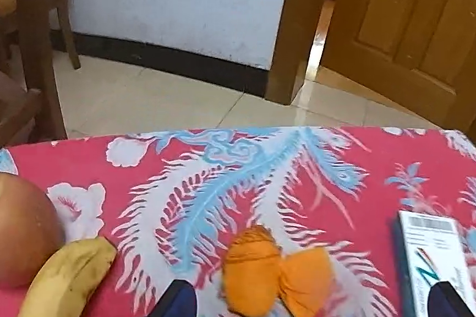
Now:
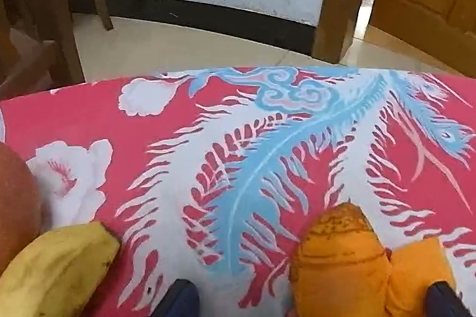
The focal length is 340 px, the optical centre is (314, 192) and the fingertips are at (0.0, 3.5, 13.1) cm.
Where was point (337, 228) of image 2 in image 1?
[247, 239]
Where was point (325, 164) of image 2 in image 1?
[249, 201]
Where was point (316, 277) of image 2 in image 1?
[233, 268]
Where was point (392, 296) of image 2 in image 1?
[285, 282]
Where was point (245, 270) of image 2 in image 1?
[194, 267]
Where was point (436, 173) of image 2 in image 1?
[330, 204]
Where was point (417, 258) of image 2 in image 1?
[307, 261]
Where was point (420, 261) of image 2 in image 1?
[309, 262]
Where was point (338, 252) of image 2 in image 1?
[246, 253]
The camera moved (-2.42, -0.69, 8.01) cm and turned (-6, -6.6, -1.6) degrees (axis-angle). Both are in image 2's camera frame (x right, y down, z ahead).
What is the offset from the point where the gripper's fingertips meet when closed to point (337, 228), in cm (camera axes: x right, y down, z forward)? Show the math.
Match in image 1: (247, 239)
Lens distortion: small
With the camera's turn undone = (247, 239) rotated by (6, 6.6, 1.6) degrees = (287, 201)
Disparity in x = 287 - 337 = -50 px
Pixels from centre = 287 - 314 = -27 px
Depth = (focal length × move right - pixels from centre × move ahead) / disparity = (340 × (-2.42) - (-27) × 8.01) / (-50) = (-822.8 - (-216.27)) / (-50) = -606.53 / (-50) = 12.1 cm
Right of the camera = (x - centre x) × depth / focal length = (337 - 314) × 12.1 / 340 = 0.8 cm
Down from the camera = (y - centre y) × depth / focal length = (228 - 192) × 12.1 / 340 = 1.3 cm
From the fingertips = (right, down, depth) - fingertips = (0.8, 1.3, 12.1) - (0.0, 3.5, 13.1) = (0.8, -2.2, -1.0) cm
Is that point where the fingertips would close? no
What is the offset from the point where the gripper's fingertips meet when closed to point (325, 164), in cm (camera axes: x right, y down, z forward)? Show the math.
Match in image 1: (249, 201)
Lens distortion: small
With the camera's turn undone = (249, 201) rotated by (6, 6.6, 1.6) degrees = (289, 164)
Disparity in x = 289 - 325 = -36 px
Pixels from centre = 289 - 314 = -25 px
Depth = (focal length × move right - pixels from centre × move ahead) / disparity = (340 × (-2.42) - (-25) × 8.01) / (-36) = (-822.8 - (-200.25)) / (-36) = -622.55 / (-36) = 17.3 cm
Right of the camera = (x - centre x) × depth / focal length = (325 - 314) × 17.3 / 340 = 0.6 cm
Down from the camera = (y - centre y) × depth / focal length = (164 - 192) × 17.3 / 340 = -1.4 cm
From the fingertips = (right, down, depth) - fingertips = (0.6, -1.4, 17.3) - (0.0, 3.5, 13.1) = (0.6, -4.9, 4.2) cm
Is that point where the fingertips would close? no
